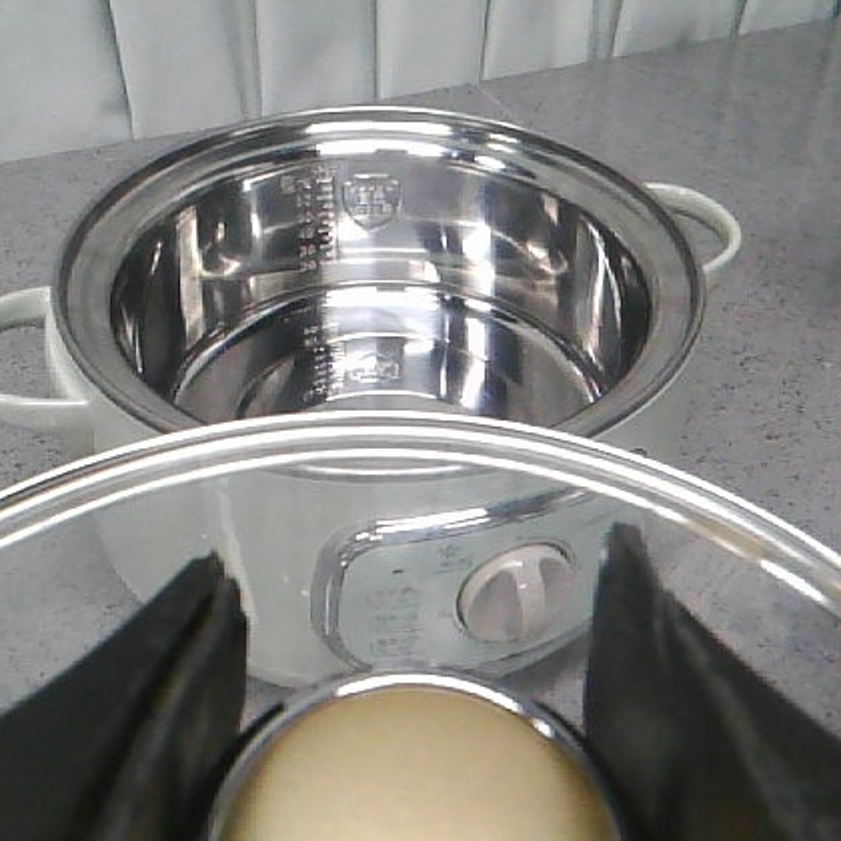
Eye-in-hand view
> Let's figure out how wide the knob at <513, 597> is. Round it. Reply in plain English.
Measured across, the knob at <513, 597> comes to 4 centimetres.
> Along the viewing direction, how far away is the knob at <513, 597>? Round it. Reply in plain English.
Seen from the camera, the knob at <513, 597> lies at a depth of 31 centimetres.
